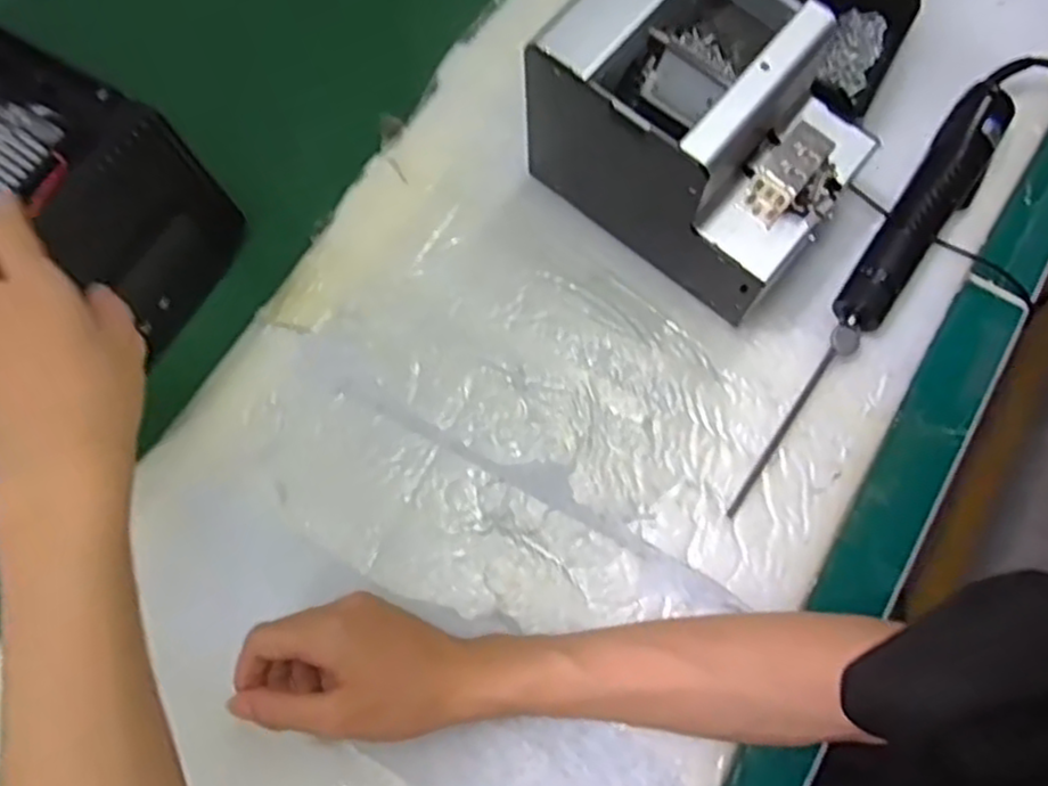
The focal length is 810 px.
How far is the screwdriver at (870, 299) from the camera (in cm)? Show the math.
Edges: (1005, 91), (727, 512)
Real size across the line of sight ≈ 33.1 cm
Size in the image = √((1005 − 727)² + (512 − 91)²) = 505 px
Distance = focal length × real size ÷ size in the image = 810 × 33.1 ÷ 505 = 53.1 cm
